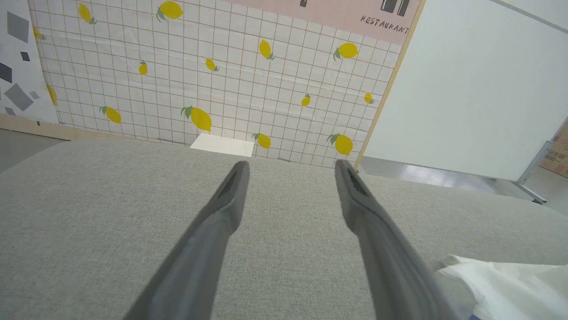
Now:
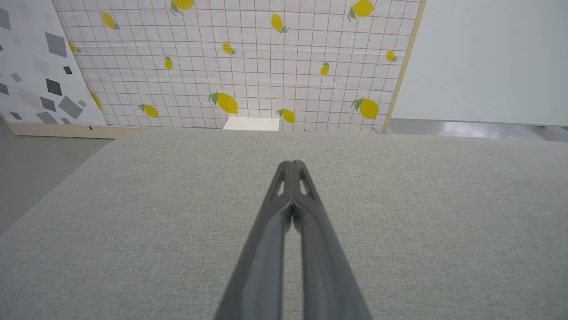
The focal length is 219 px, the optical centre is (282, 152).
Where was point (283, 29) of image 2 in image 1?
[270, 56]
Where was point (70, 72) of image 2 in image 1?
[27, 59]
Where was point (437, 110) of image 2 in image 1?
[404, 154]
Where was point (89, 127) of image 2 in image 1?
[37, 122]
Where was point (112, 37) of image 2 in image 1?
[85, 31]
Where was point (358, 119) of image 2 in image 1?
[332, 153]
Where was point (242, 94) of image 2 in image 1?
[218, 112]
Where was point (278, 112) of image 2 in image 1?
[254, 135]
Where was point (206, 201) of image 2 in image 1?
[156, 237]
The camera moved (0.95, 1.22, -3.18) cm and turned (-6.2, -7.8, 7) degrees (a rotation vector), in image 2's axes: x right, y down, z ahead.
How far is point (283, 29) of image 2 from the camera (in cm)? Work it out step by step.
Match in image 1: (270, 56)
Lens distortion: small
Corrected for the turn = (270, 56) rotated by (6.2, 7.8, -7) degrees = (286, 27)
Disparity in x = 286 − 283 = 3 px, too small to triangulate
Estimated depth ≈ 73.4 cm
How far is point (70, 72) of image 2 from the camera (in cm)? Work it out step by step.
Match in image 1: (27, 59)
Lens distortion: too large to triangulate
Estimated depth ≈ 82.5 cm
